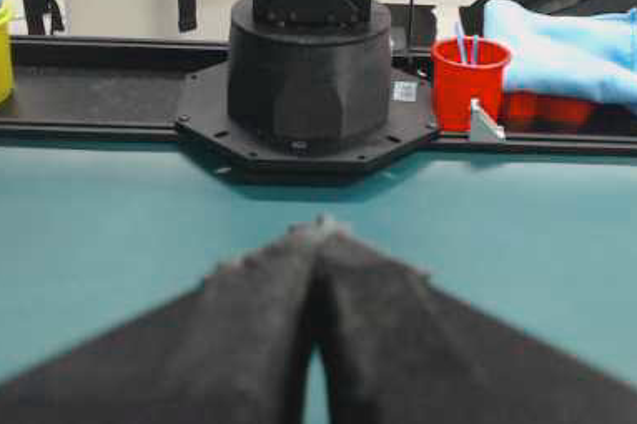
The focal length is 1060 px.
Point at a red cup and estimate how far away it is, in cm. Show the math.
Pixel: (469, 83)
Opposite edges: (433, 83), (503, 83)
Size in the image = 503 - 433 = 70 px
True size ≈ 5.5 cm
Distance from the camera = focal length × true size / size in the image = 1060 × 5.5 / 70 = 83.3 cm
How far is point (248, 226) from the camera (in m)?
0.722
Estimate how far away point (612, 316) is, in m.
0.643
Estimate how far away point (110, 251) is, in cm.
69.3
